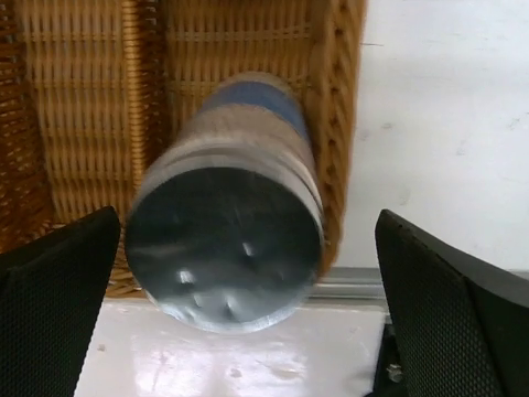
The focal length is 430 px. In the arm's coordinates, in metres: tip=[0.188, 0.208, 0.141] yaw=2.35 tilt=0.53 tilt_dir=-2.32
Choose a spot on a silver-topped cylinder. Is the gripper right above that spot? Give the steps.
Silver-topped cylinder: at (224, 236)
Going straight down, the gripper lands at: (246, 219)
Error right in the picture ~ -0.004 m
Error up in the picture ~ 0.009 m (measured in the arm's xy plane; from this camera angle, the point appears below the landing spot)
Picture right, in the arm's axes = (cos(yaw), sin(yaw)) = (cos(2.35), sin(2.35)) = (-0.703, 0.711)
Picture up, in the arm's axes = (-sin(yaw), cos(yaw)) = (-0.711, -0.703)
Move = error right * picture right + error up * picture up = -0.004 * (-0.703, 0.711) + 0.009 * (-0.711, -0.703) = (-0.004, -0.009) m
New position = tip + move = (0.188, 0.208) + (-0.004, -0.009) = (0.184, 0.199) m
Length of the move = sqrt((-0.004)**2 + (-0.009)**2) = 0.010 m
Lined up (within 0.02 m)? 0.010 < 0.02, so yes
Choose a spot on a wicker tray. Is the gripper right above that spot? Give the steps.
Wicker tray: at (69, 41)
Going straight down, the gripper lands at: (246, 219)
Error right in the picture ~ -0.109 m
Error up in the picture ~ 0.050 m
Picture right, in the arm's axes = (cos(yaw), sin(yaw)) = (cos(2.35), sin(2.35)) = (-0.703, 0.711)
Picture up, in the arm's axes = (-sin(yaw), cos(yaw)) = (-0.711, -0.703)
Move = error right * picture right + error up * picture up = -0.109 * (-0.703, 0.711) + 0.050 * (-0.711, -0.703) = (0.041, -0.113) m
New position = tip + move = (0.188, 0.208) + (0.041, -0.113) = (0.229, 0.095) m
Length of the move = sqrt(0.041**2 + (-0.113)**2) = 0.120 m
Lined up (within 0.02 m)? 0.120 >= 0.02, so no
